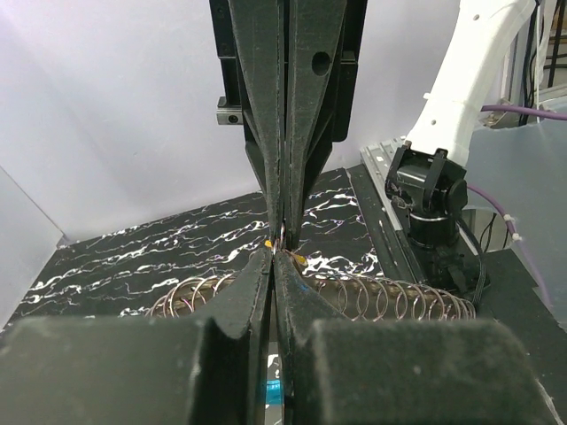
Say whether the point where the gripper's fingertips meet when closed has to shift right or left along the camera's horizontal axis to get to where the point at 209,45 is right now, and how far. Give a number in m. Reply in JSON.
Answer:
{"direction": "left", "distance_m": 0.112}

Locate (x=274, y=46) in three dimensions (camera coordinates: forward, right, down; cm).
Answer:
(14.5, -0.1, -7.1)

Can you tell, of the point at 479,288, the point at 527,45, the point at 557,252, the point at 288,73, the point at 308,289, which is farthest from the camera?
the point at 527,45

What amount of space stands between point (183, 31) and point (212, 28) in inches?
1.85

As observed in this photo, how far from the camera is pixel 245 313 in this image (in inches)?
3.10

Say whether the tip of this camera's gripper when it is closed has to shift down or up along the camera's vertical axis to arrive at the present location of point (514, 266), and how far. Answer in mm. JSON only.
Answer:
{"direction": "down", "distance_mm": 47}

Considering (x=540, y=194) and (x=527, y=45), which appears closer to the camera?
(x=540, y=194)

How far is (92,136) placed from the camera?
683 mm

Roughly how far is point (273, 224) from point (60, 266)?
30.52 inches

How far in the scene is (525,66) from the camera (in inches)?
23.72

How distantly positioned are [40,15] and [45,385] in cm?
70.8

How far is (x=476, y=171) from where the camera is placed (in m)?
0.590

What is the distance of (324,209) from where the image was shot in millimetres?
633

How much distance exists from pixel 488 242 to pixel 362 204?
0.709 ft

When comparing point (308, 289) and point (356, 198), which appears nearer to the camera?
point (308, 289)

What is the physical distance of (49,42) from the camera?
22.45 inches

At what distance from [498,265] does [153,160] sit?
24.95 inches

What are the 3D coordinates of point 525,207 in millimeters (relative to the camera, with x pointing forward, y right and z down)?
(499, 362, -11)

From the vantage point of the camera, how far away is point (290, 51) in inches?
5.82

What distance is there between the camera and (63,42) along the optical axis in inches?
22.42

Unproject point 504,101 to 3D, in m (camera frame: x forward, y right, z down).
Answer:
(0.669, 0.444, -0.222)

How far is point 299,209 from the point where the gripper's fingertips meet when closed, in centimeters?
2.5

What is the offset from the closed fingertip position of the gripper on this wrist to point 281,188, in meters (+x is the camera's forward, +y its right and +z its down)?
(0.006, 0.004, -0.030)

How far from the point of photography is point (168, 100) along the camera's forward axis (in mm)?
639

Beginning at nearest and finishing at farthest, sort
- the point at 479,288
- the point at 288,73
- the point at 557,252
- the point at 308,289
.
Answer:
the point at 308,289
the point at 288,73
the point at 479,288
the point at 557,252

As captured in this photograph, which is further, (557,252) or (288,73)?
(557,252)

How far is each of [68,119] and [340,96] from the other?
0.655 meters
